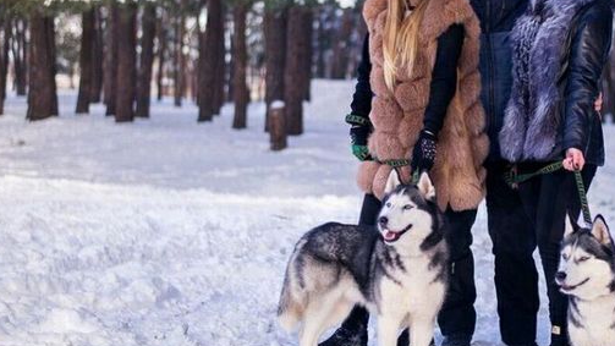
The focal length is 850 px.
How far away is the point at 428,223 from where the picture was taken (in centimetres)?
414

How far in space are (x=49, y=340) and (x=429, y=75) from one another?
8.29ft

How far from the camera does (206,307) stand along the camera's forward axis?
5877 millimetres

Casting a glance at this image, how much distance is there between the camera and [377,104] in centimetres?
469

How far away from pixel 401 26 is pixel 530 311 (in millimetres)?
1752

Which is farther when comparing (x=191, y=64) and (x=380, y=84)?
(x=191, y=64)

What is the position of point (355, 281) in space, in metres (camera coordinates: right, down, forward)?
(0.25, 0.57, 4.48)

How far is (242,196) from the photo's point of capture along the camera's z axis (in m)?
11.4

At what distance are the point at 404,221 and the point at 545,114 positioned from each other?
96 cm

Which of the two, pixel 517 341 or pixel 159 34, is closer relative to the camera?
pixel 517 341

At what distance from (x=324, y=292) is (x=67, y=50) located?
51877mm

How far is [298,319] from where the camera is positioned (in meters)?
4.54

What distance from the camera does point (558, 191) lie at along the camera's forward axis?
4.34 m

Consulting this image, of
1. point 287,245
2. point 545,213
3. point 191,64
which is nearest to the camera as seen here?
point 545,213

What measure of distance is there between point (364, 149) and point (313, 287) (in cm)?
85

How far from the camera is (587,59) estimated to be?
405 cm

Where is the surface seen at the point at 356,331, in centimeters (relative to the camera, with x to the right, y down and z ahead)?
(28, 90, 490)

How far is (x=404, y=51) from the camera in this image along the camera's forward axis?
14.8ft

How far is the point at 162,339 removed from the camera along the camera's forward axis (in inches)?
201

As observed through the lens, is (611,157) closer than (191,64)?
Yes

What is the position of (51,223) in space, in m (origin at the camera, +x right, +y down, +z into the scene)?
(-2.37, 0.46, 8.37)

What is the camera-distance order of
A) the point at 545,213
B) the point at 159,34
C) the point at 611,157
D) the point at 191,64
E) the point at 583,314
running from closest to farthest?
the point at 583,314 < the point at 545,213 < the point at 611,157 < the point at 159,34 < the point at 191,64

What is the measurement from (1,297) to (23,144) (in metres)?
11.0
